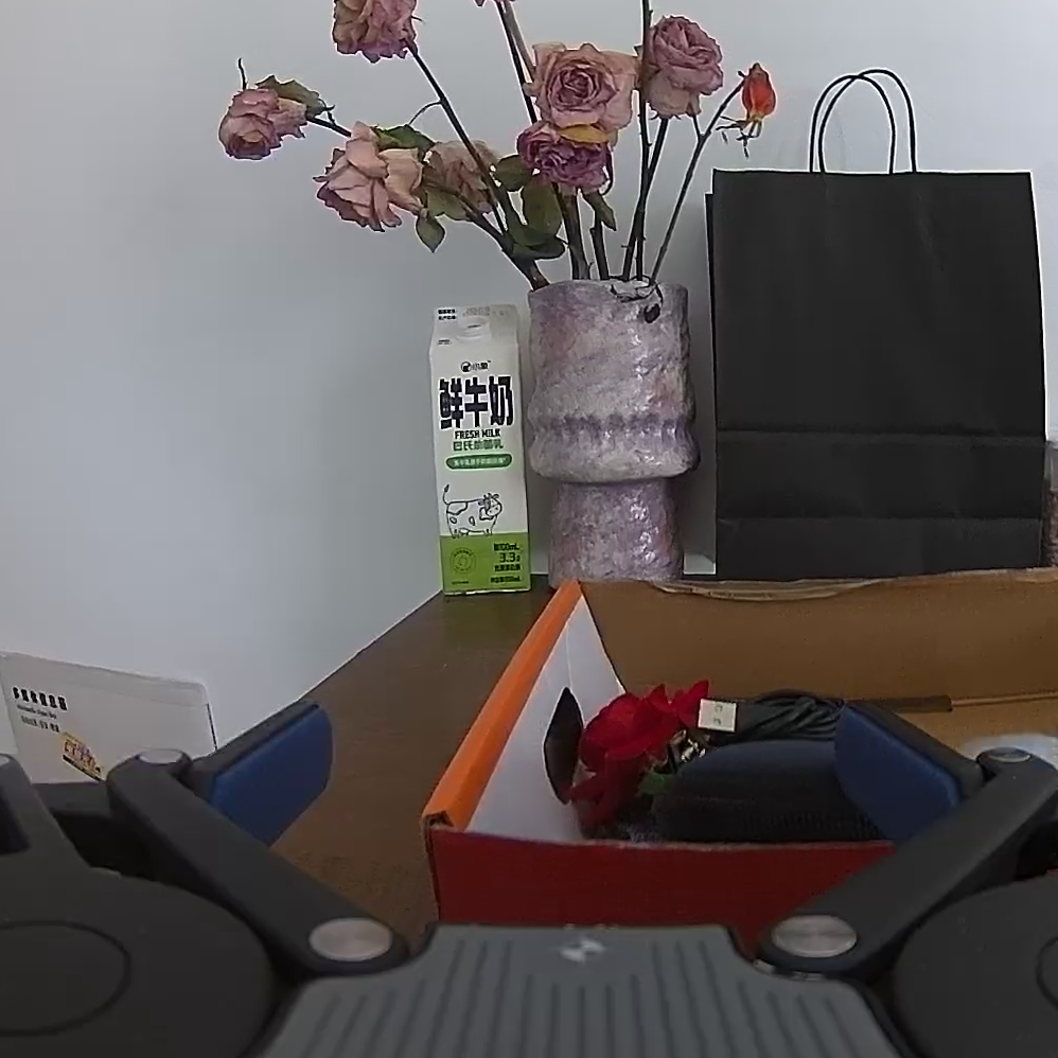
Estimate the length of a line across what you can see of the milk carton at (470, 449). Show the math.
Real span ≈ 6.9 cm
Endpoints: (435, 451), (521, 447)
Apparent span = √((521 - 435)² + (451 - 447)²) = 86 px
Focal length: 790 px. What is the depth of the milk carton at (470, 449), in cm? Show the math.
Depth = focal length · real span / apparent span = 790 · 6.9 / 86 = 63.4 cm
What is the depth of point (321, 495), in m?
0.755
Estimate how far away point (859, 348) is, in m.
0.545
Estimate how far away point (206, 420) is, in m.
0.766
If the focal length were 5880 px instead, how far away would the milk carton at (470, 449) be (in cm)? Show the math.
Depth = focal length · real span / apparent span = 5880 · 6.9 / 86 = 471.8 cm
